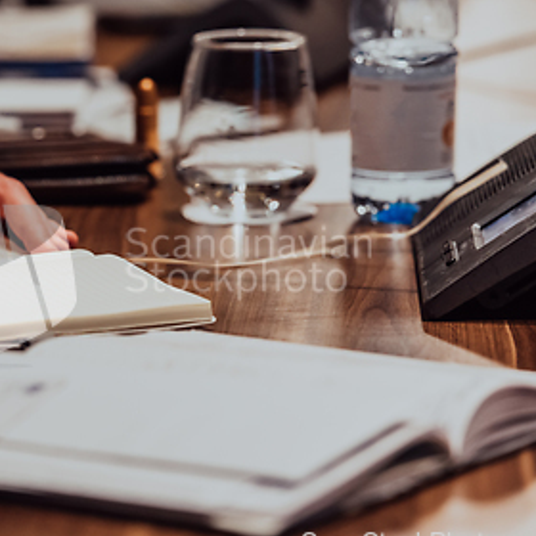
Question: What distance is the brown leather wallet from the camera at (m)?
Answer: Around 1.021 meters.

Question: Work out how far the drinking glass located at (247,127) is from point (402,79). Measure in m.
Answer: Around 0.092 meters.

Question: What's the distance from my viewpoint to point (402,79) (m)?
Answer: Around 0.898 meters.

Question: How far from the camera would you say the drinking glass located at (247,127) is (m)?
Answer: Around 0.916 meters.

Question: Please tell me the depth of point (288,205) as seen from the camera. Measure in m.
Answer: Around 0.962 meters.

Question: Guess how far point (261,54) is from the lens. Measure in m.
Answer: Around 0.907 meters.

